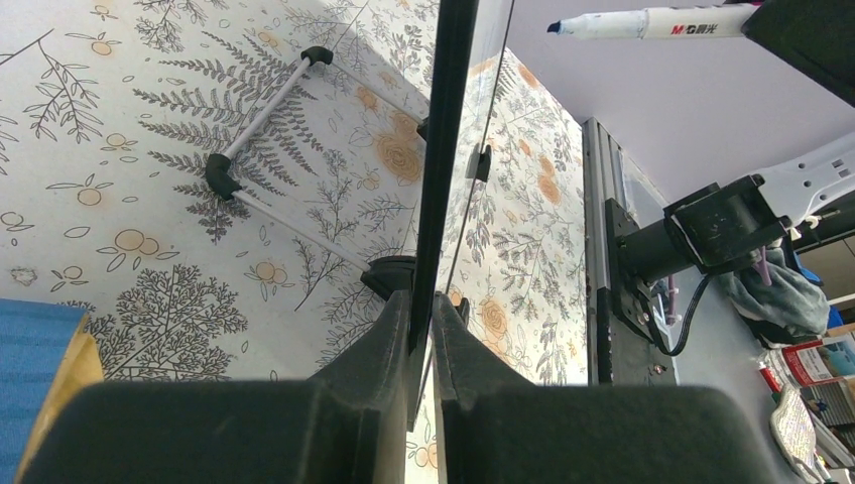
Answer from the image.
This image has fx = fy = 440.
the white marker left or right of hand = right
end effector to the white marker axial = 2.9 in
